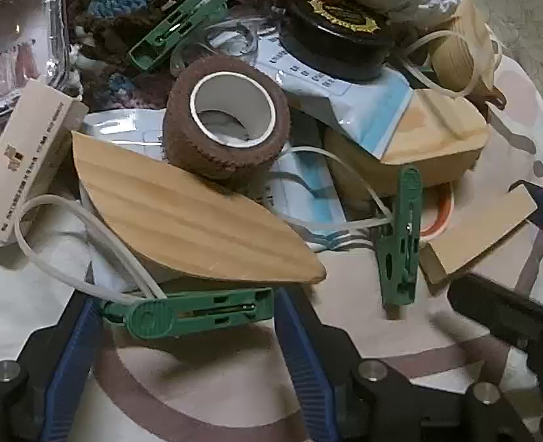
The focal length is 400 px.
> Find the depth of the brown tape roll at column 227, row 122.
13 cm.
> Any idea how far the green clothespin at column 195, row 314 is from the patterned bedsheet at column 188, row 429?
4 cm.
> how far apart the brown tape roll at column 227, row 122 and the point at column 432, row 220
10 cm.
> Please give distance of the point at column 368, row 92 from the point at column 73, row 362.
13 cm.
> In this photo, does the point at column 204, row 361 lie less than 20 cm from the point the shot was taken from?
Yes.
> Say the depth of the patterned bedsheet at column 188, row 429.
11 cm.
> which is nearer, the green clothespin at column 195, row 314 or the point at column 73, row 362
The point at column 73, row 362.
